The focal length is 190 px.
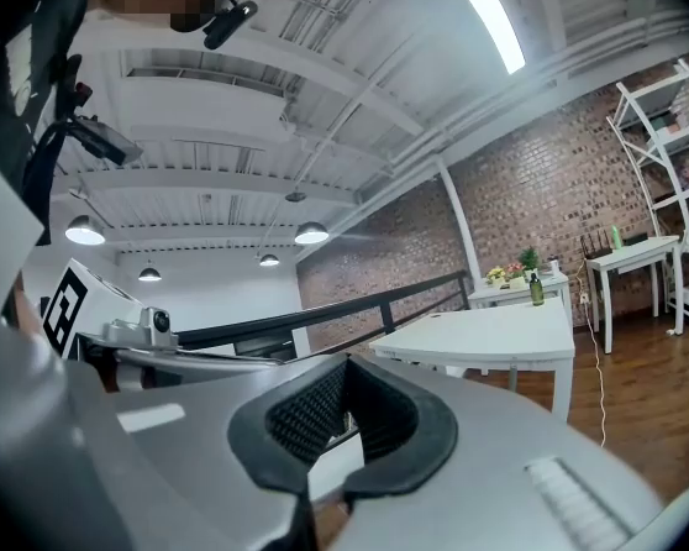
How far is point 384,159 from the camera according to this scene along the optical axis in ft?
7.011

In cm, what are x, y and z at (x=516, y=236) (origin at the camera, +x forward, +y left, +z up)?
(150.2, -180.1, 38.5)

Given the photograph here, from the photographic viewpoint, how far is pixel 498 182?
1.541 m

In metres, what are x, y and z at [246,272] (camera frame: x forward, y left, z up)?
(5.321, 2.973, 0.071)

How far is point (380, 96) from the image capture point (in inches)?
48.92

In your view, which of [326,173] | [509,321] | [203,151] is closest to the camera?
[509,321]

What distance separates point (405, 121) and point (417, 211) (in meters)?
1.229

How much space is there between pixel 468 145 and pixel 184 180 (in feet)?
11.550

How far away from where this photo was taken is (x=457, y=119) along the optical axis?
1.440 meters

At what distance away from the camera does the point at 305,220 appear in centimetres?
433.1

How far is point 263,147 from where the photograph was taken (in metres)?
1.534

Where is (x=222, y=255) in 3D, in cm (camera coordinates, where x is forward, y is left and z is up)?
(497.3, 359.4, 56.6)

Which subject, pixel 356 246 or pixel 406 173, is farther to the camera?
pixel 356 246

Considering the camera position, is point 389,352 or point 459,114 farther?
point 459,114

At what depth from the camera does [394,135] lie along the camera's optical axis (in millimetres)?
2018

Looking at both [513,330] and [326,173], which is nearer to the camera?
[513,330]

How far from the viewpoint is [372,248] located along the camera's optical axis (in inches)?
130.83

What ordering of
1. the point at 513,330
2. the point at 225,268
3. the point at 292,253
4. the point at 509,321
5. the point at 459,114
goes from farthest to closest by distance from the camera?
the point at 292,253, the point at 225,268, the point at 459,114, the point at 509,321, the point at 513,330

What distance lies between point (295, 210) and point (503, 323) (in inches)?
154.09

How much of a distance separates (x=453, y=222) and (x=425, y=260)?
2.089ft

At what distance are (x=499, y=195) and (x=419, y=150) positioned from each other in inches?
42.82

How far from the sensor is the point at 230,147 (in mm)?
1723

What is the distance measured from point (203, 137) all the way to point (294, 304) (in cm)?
534.5
